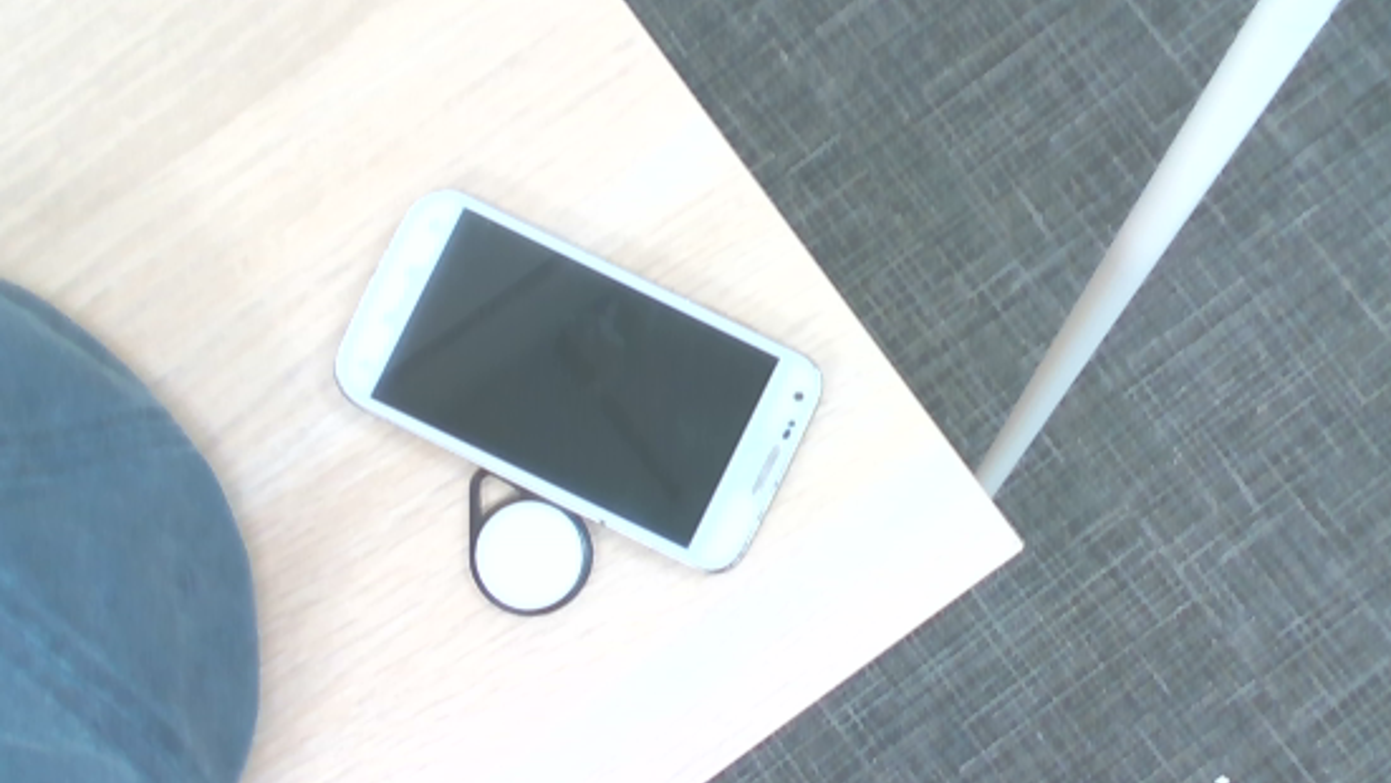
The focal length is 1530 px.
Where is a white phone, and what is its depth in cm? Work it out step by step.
Position in the image: (581, 380)
Opposite edges: (370, 282), (784, 477)
Apparent span = √((784 − 370)² + (477 − 282)²) = 458 px
Physical span ≈ 12.9 cm
Depth = focal length × physical span ÷ apparent span = 1530 × 12.9 ÷ 458 = 43.1 cm
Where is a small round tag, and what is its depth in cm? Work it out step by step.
Position in the image: (531, 554)
Opposite edges: (467, 529), (584, 583)
Apparent span = √((584 − 467)² + (583 − 529)²) = 129 px
Physical span ≈ 3.7 cm
Depth = focal length × physical span ÷ apparent span = 1530 × 3.7 ÷ 129 = 43.9 cm
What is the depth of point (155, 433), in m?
0.397
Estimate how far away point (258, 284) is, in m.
0.442
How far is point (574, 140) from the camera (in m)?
0.442
